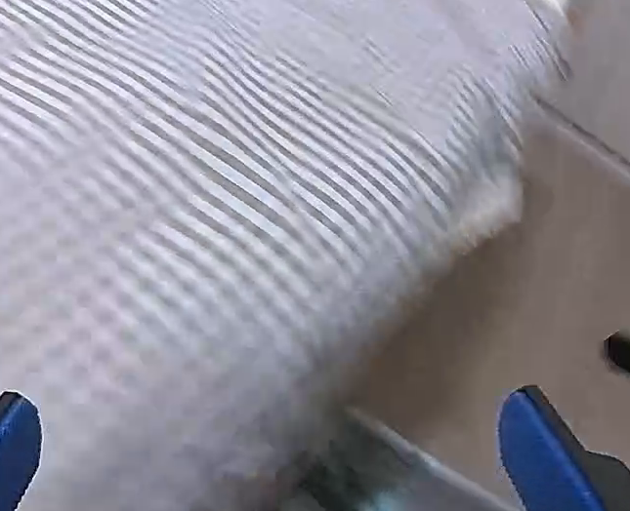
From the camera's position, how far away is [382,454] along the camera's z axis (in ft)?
1.780

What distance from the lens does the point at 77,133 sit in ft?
0.968

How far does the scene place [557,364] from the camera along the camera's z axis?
887mm

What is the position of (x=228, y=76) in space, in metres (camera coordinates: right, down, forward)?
(-0.053, -0.111, 0.360)

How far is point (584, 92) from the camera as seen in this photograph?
1.263 meters

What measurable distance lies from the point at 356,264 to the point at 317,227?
0.087 ft

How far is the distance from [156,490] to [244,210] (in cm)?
14.0

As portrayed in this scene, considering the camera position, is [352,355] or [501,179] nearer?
[352,355]

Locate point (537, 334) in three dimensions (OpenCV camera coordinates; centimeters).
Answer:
(35.7, 12.6, 91.7)

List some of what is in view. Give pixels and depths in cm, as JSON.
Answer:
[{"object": "checked cover", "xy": [32, 163], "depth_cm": 27.3}]

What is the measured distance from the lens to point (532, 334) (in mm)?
913

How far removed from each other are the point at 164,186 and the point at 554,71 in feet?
1.440

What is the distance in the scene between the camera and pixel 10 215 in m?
0.249

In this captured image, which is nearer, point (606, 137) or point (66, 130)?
point (66, 130)

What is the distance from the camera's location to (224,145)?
318 mm

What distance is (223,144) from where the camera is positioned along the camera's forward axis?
317 millimetres

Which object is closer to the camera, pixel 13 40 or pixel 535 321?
pixel 13 40

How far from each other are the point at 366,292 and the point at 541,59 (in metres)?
0.357
